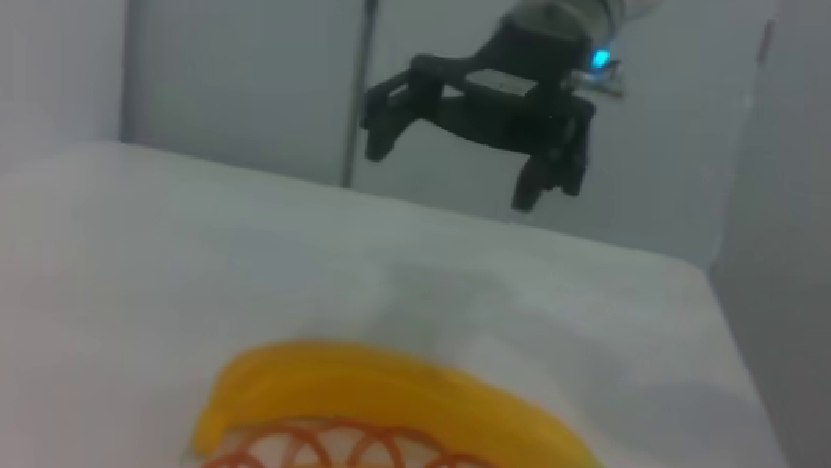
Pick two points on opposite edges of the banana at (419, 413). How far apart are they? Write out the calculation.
Actual span ≈ 17.2 cm
Edge pixels: (210, 393), (569, 428)
Span in the image = √((569 - 210)² + (428 - 393)²) = 361 px
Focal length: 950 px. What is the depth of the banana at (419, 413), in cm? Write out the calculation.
Distance = focal length · actual span / span in the image = 950 · 17.2 / 361 = 45.3 cm
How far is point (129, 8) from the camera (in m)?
0.933
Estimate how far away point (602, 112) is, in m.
0.842
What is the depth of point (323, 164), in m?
0.910
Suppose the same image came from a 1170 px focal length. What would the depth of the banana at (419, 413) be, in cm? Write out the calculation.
Distance = focal length · actual span / span in the image = 1170 · 17.2 / 361 = 55.7 cm
